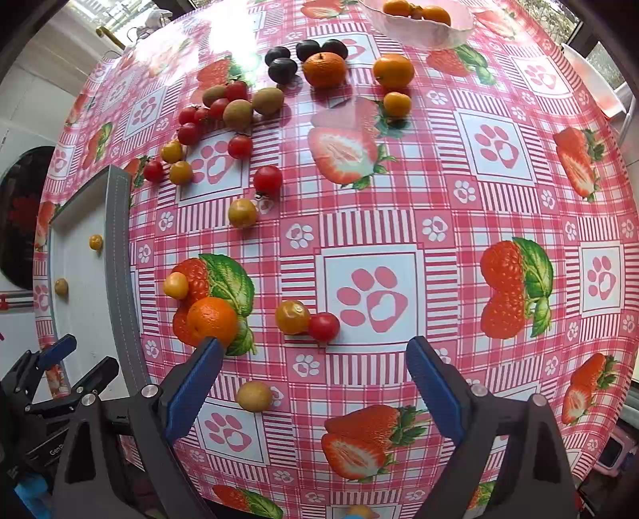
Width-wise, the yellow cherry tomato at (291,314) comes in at 23 mm.
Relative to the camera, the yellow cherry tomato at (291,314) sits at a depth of 157 mm.
